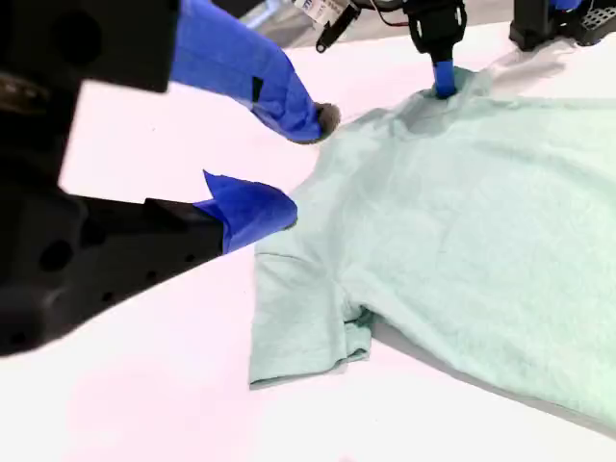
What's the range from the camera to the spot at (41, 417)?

23.8 cm

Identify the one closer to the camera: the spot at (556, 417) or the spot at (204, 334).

The spot at (556, 417)

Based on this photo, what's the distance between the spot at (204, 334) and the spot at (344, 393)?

9.3 cm

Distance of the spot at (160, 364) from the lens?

23.3 cm

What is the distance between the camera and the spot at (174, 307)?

25.8 cm

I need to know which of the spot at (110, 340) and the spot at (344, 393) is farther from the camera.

The spot at (110, 340)

